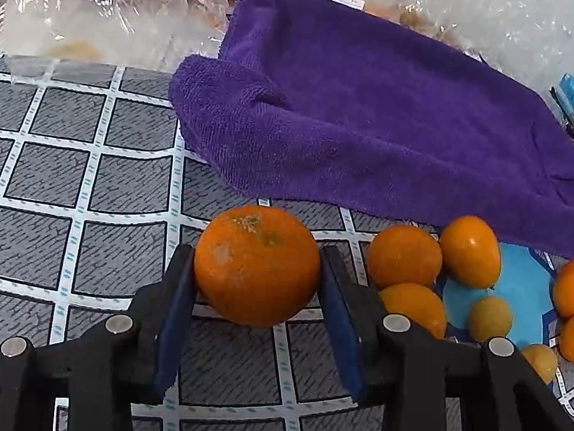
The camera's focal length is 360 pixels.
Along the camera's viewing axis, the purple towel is 23.3 cm out.
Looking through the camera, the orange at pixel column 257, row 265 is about 10.0 cm away.
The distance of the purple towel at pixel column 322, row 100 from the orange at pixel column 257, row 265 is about 15.6 cm.
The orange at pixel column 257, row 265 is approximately 3.8 cm in width.
